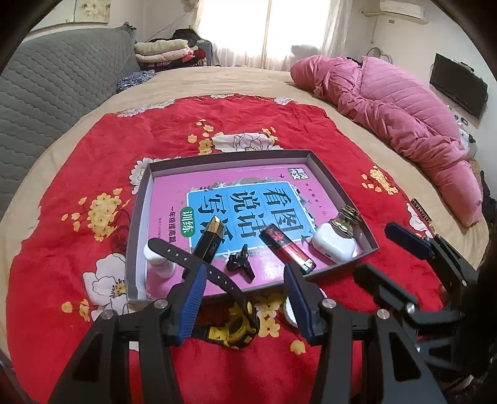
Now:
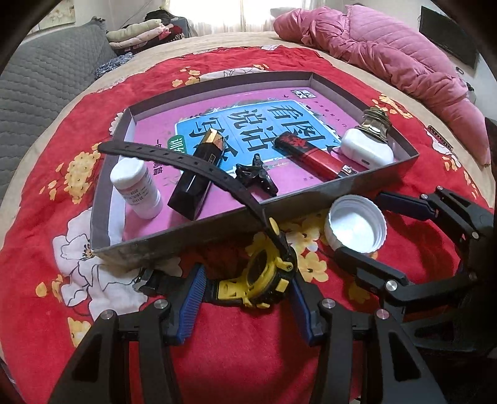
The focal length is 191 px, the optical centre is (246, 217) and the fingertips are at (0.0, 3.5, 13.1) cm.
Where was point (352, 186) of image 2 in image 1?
[310, 279]
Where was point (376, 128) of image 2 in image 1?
[344, 227]
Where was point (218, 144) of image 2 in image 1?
[219, 234]
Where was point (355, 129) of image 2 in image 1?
[328, 223]
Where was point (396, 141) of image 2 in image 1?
[363, 233]
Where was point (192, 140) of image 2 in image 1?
[199, 215]
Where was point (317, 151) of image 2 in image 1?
[291, 245]
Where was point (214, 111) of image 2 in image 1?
[220, 186]
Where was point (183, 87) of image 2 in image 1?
[197, 156]
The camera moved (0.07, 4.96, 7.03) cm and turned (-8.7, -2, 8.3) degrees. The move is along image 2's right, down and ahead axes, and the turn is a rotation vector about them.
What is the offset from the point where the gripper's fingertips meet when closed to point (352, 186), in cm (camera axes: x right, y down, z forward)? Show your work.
In image 1: (310, 279)
Lens distortion: too large to triangulate
Depth by eye ~ 12.4 cm
Right of the camera ~ 7.8 cm
Down from the camera ~ -2.3 cm
Offset = (right, down, depth) - fingertips = (7.8, -2.3, 12.4) - (0.0, 3.5, 13.1) = (7.8, -5.8, -0.7) cm
Between the fingers? no
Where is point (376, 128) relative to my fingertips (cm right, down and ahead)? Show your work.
In image 1: (344, 227)
Lens distortion: too large to triangulate
Depth by eye ~ 14.4 cm
Right of the camera ~ 13.1 cm
Down from the camera ~ -8.9 cm
Offset = (right, down, depth) - fingertips = (13.1, -8.9, 14.4) - (0.0, 3.5, 13.1) = (13.1, -12.4, 1.3) cm
Between the fingers? no
